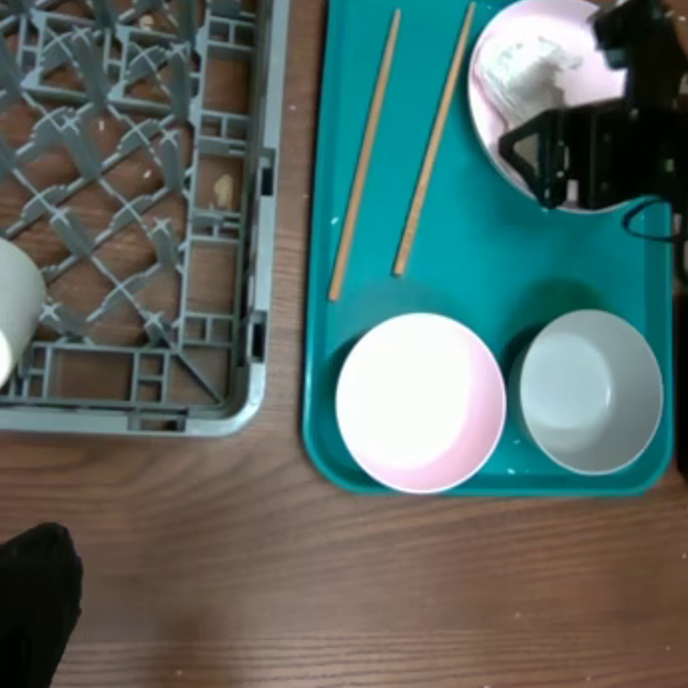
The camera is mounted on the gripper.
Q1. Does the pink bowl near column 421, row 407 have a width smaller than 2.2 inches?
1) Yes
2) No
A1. 2) No

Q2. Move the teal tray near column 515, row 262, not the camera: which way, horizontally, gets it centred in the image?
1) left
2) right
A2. 1) left

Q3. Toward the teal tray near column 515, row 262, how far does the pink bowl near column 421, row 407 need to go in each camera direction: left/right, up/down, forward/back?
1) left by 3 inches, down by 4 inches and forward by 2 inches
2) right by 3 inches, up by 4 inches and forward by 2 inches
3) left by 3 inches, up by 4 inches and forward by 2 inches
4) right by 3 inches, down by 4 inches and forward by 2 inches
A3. 2) right by 3 inches, up by 4 inches and forward by 2 inches

